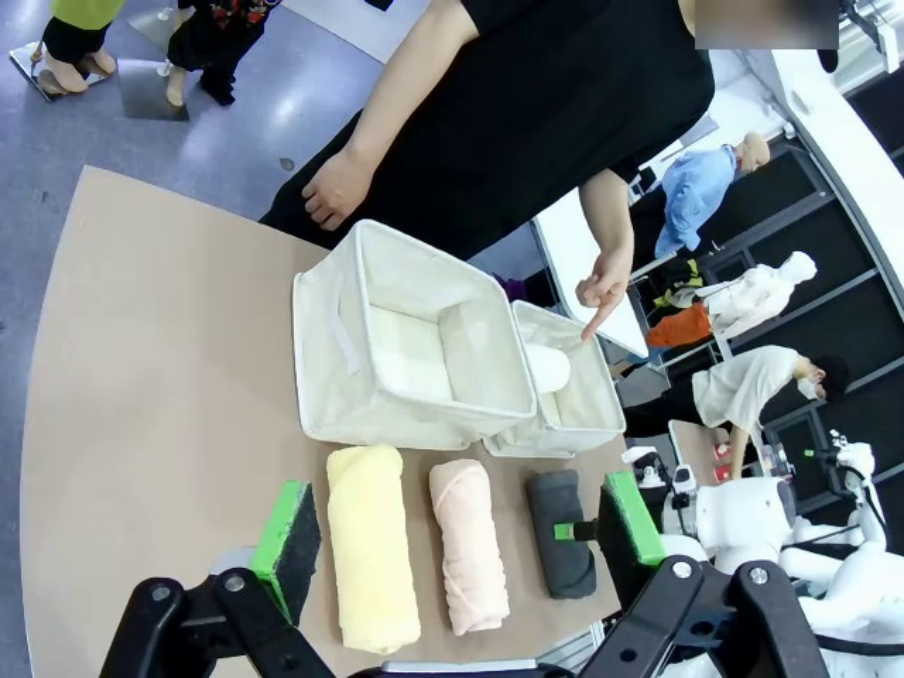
further back: the pink towel @ column 459, row 483 or the yellow towel @ column 377, row 603: the pink towel
required jaw opening for the pink towel @ column 459, row 483: 2.5 in
